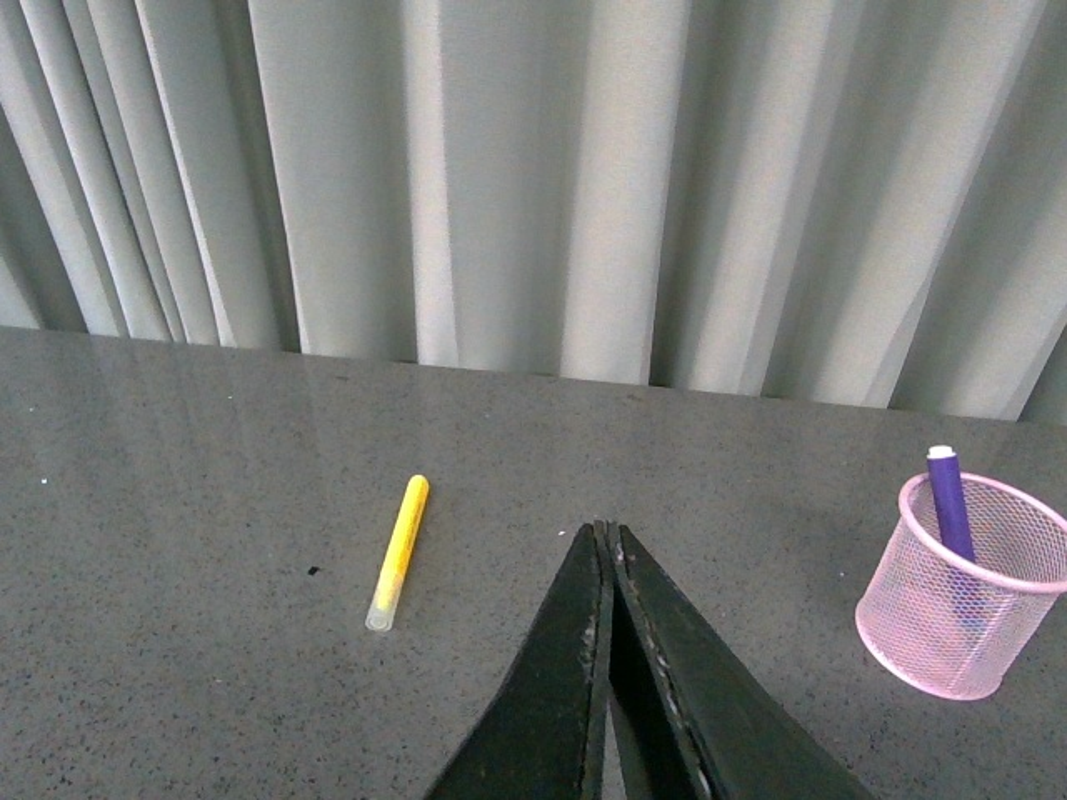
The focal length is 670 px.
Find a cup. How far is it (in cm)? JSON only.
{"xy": [962, 587], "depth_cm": 33.2}
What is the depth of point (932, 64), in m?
0.495
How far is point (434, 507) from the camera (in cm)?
48.6
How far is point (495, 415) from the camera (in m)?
0.597
